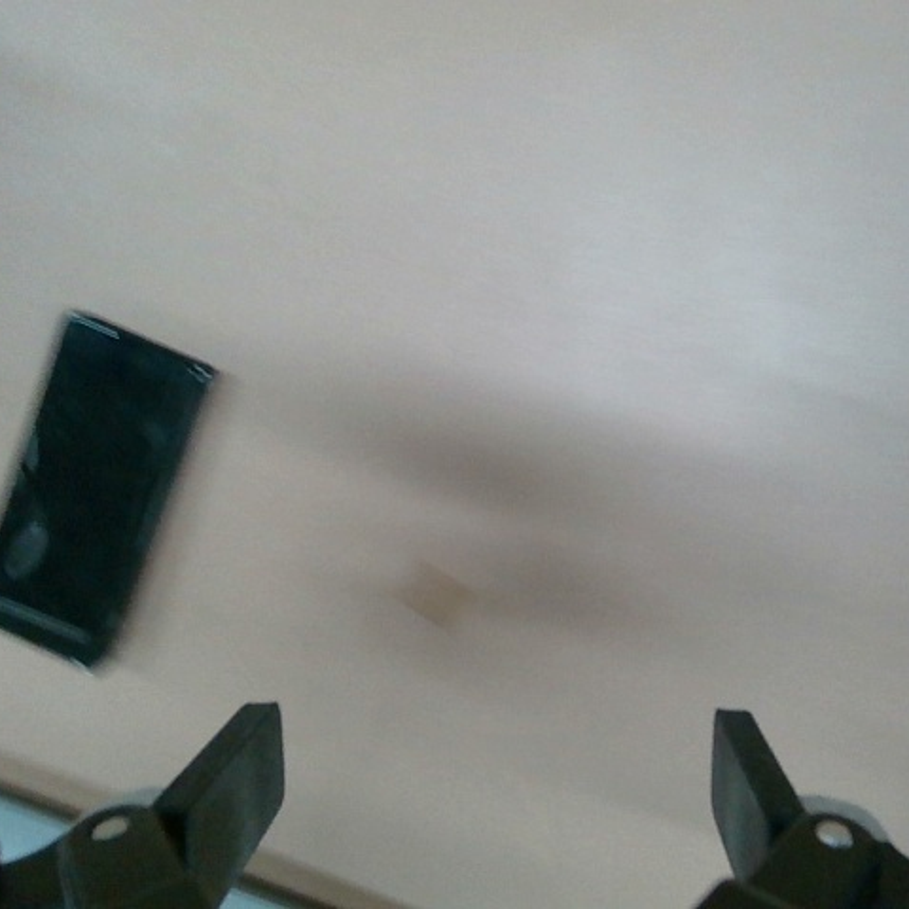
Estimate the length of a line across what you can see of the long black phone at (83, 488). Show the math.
True size ≈ 7.2 cm
Opposite edges: (19, 464), (159, 517)
Size in the image = sqrt((159 - 19)^2 + (517 - 464)^2) = 150 px
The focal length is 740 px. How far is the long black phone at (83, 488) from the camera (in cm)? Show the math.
Distance = focal length * true size / size in the image = 740 * 7.2 / 150 = 35.5 cm
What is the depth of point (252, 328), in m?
0.332
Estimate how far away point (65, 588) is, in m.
0.348
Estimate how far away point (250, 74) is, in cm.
31.8
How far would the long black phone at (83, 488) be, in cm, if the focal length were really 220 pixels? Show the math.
Distance = focal length * true size / size in the image = 220 * 7.2 / 150 = 10.6 cm
